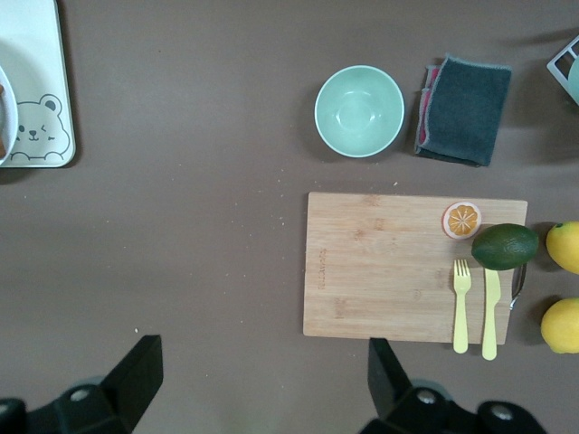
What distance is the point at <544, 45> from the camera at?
19.3 inches or so.
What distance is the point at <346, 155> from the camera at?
21.0 inches or so.
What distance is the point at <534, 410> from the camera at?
23.5 inches or so.
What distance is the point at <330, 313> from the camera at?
22.4 inches or so.
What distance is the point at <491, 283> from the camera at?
21.3 inches or so.
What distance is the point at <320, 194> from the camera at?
21.0 inches or so.
